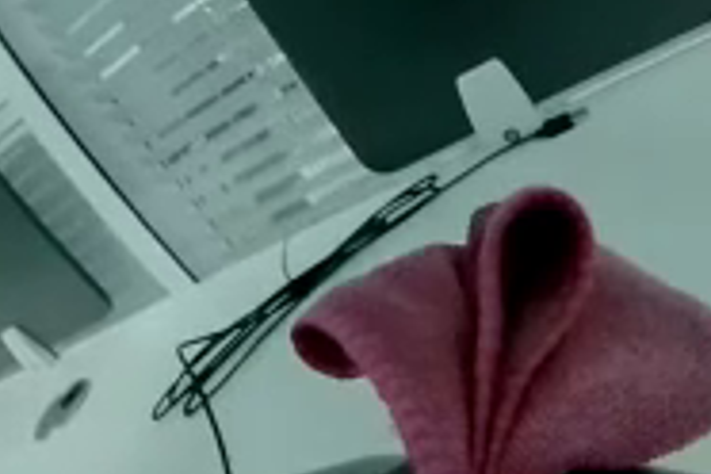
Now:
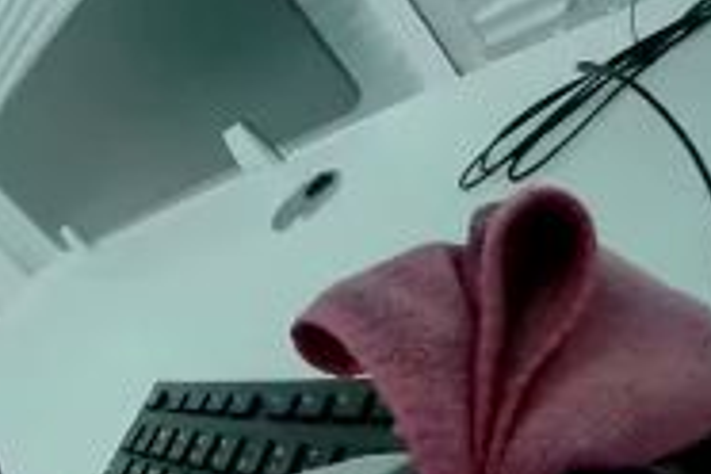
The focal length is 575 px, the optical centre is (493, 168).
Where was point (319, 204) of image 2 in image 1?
[72, 413]
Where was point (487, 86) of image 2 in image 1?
[217, 293]
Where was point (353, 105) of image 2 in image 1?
[106, 310]
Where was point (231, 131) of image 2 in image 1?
[7, 333]
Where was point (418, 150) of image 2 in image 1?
[143, 367]
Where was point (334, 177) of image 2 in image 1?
[85, 386]
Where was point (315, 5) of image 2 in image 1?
[58, 225]
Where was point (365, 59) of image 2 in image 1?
[109, 271]
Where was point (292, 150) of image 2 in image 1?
[64, 350]
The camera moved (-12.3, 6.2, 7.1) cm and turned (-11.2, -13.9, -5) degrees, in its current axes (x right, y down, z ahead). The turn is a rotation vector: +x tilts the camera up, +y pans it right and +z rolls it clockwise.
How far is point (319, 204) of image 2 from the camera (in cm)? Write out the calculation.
In image 1: (72, 413)
Lens distortion: too large to triangulate
Depth by eye ≈ 41.8 cm
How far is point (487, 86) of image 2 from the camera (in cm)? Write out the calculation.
In image 1: (217, 293)
Lens distortion: too large to triangulate
Depth by eye ≈ 42.9 cm
